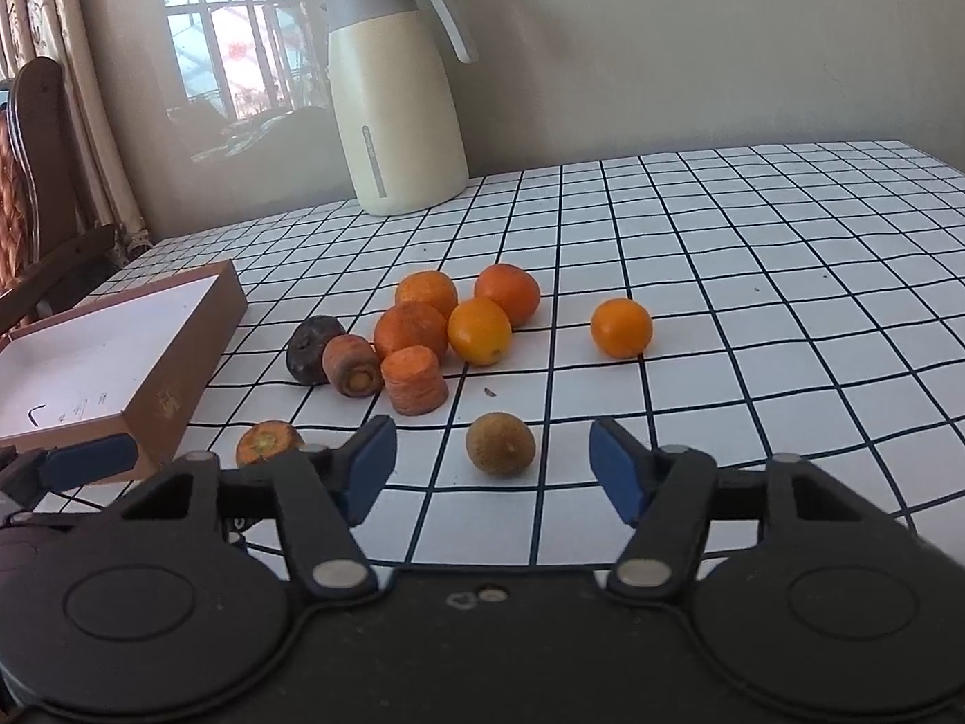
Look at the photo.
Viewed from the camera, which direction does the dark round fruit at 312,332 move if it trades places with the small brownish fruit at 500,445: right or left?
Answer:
right
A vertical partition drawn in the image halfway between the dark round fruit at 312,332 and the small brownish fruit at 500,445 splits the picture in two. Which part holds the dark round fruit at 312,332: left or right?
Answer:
left
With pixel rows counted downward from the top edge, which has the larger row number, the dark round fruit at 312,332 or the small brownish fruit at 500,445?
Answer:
the small brownish fruit
